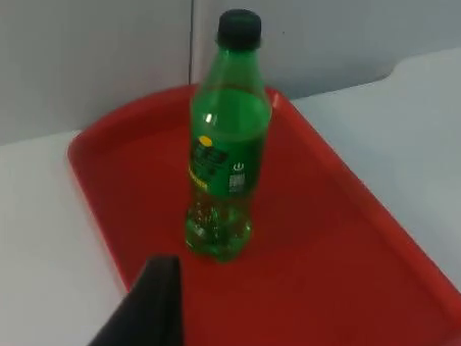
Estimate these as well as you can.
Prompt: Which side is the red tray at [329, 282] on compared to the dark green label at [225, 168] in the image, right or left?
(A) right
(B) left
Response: (A) right

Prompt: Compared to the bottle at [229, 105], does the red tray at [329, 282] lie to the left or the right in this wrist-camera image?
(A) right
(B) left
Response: (A) right

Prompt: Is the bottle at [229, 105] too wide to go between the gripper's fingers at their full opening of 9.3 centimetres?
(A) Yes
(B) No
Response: (B) No

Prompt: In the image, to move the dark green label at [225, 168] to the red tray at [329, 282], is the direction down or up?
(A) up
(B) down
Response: (B) down

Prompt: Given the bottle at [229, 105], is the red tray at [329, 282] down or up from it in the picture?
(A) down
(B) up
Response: (A) down

